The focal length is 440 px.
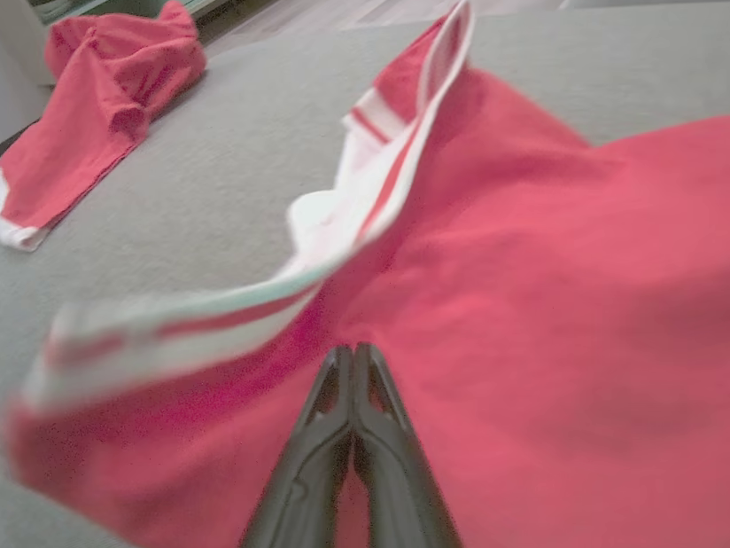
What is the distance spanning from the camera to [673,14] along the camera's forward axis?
0.27 m

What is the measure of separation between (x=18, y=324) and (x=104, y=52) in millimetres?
253

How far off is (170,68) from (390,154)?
0.33m

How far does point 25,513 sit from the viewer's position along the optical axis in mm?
164

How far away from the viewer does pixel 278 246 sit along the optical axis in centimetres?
20.3

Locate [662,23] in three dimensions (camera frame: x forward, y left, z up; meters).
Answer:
(0.258, -0.164, 0.138)

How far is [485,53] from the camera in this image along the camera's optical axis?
0.930 feet

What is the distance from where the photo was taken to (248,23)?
223.0 cm

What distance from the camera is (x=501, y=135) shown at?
14.4cm

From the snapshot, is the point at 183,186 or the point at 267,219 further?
the point at 183,186

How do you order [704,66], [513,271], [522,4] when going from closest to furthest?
1. [513,271]
2. [704,66]
3. [522,4]

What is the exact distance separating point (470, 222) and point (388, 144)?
4.6 centimetres

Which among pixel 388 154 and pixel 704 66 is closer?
pixel 388 154

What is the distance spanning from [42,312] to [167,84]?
0.24 m

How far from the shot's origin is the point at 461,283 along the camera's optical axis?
115mm

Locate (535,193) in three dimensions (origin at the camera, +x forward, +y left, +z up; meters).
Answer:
(0.134, -0.050, 0.023)

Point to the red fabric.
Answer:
(623, 280)

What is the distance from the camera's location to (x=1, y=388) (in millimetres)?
213
